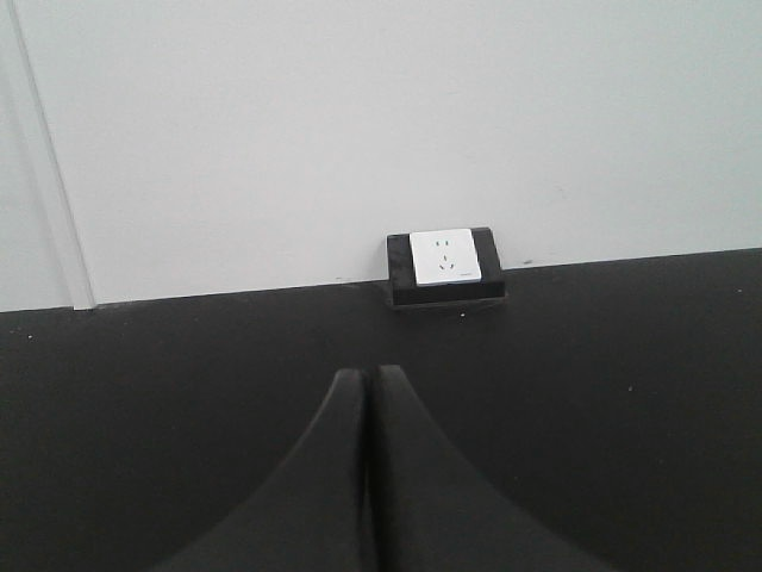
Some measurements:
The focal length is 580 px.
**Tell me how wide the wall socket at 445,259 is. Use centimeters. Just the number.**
8.5

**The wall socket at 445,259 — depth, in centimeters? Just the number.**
77.8

